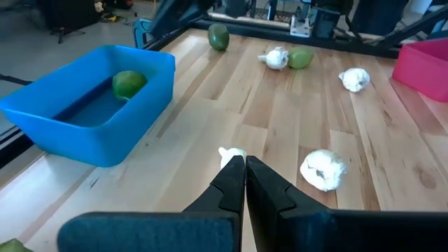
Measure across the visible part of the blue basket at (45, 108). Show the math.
Physical size ≈ 19.1 cm
Edge pixels: (36, 143), (174, 71)
Size in the image = √((174 − 36)² + (143 − 71)²) = 156 px
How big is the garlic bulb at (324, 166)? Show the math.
Physical size ≈ 4.0 cm
Edge pixels: (314, 185), (333, 152)
Size in the image = √((333 − 314)² + (185 − 152)²) = 38 px
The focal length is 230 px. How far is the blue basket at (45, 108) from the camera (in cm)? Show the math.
Depth = focal length × physical size / size in the image = 230 × 19.1 / 156 = 28.2 cm
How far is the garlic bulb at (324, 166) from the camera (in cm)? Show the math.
Depth = focal length × physical size / size in the image = 230 × 4.0 / 38 = 24.2 cm
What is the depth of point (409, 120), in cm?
36.1
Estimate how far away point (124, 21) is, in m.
3.432
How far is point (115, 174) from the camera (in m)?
0.251
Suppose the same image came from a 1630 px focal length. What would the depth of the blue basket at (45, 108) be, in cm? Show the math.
Depth = focal length × physical size / size in the image = 1630 × 19.1 / 156 = 199.6 cm
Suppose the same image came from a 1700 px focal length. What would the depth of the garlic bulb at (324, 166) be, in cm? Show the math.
Depth = focal length × physical size / size in the image = 1700 × 4.0 / 38 = 178.9 cm
